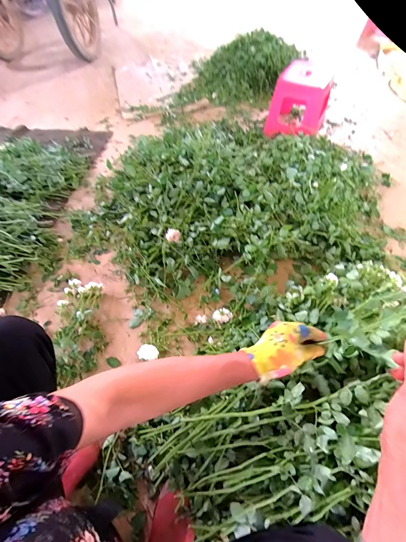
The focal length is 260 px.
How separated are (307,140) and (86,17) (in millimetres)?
2052

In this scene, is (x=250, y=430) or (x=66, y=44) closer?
(x=250, y=430)

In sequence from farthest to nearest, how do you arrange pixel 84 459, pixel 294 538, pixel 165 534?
pixel 84 459
pixel 165 534
pixel 294 538

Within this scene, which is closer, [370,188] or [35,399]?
[35,399]

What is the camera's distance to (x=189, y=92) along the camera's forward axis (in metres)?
1.63

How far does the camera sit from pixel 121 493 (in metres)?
0.55

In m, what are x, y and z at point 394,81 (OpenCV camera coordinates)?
(1.277, -1.265, 1.712)

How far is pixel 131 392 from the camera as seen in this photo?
334 mm

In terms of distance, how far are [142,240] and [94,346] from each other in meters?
0.38

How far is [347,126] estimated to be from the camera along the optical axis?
4.621 ft

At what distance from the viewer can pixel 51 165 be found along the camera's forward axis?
1.07 meters

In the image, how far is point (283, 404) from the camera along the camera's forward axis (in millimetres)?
520

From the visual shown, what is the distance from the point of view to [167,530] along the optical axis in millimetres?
482

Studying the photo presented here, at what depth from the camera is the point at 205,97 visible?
5.254 feet

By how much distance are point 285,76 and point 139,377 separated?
1.38 m

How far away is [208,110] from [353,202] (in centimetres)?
102.4

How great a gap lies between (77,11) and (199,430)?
2.63m

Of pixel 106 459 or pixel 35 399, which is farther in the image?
pixel 106 459

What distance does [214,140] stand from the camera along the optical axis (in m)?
1.11

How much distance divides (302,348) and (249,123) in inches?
56.23

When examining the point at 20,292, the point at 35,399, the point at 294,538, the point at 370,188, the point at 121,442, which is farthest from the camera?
the point at 370,188

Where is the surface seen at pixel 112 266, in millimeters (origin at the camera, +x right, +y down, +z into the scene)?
(-318, -17, 900)

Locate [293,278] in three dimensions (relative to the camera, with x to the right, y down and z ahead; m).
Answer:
(0.305, 0.026, 0.860)
